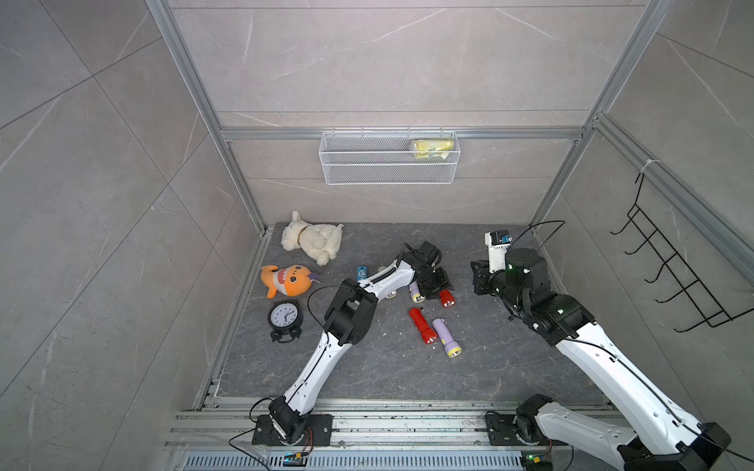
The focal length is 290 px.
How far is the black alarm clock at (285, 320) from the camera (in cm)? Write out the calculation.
Physical size ≈ 14.3 cm
Edges: (285, 298), (285, 343)
Size in the image = 343 - 298 = 45 px
Depth = focal length × physical size / size in the image = 290 × 14.3 / 45 = 92.2 cm
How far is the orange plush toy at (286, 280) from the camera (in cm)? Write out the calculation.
Physical size ≈ 10.3 cm
Edges: (286, 265), (286, 295)
Size in the image = 295 - 265 = 30 px
Depth = focal length × physical size / size in the image = 290 × 10.3 / 30 = 99.6 cm
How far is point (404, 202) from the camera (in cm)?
119.1
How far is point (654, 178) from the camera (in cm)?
69.1
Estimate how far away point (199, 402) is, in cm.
84.7
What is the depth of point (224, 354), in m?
0.904
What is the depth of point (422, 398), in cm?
80.9
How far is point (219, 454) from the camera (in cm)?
72.1
